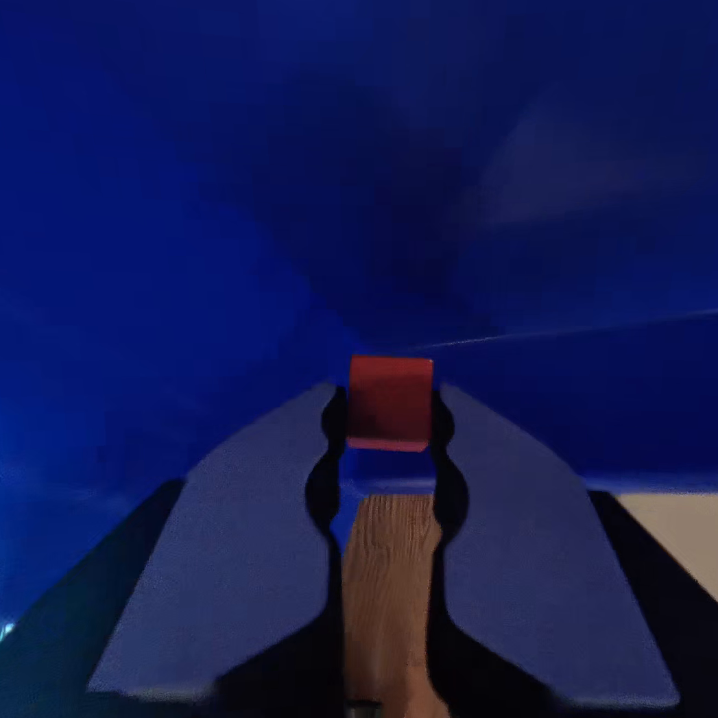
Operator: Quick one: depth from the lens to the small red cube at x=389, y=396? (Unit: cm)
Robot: Roughly 12.9cm from the viewpoint.
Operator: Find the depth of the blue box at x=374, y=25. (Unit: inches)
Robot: That's 4.0in.
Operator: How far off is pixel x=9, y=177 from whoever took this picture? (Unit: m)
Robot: I'd estimate 0.101m.
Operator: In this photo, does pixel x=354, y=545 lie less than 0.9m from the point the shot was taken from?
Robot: Yes
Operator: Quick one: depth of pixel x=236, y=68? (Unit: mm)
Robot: 113mm.
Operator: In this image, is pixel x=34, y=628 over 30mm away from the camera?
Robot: Yes
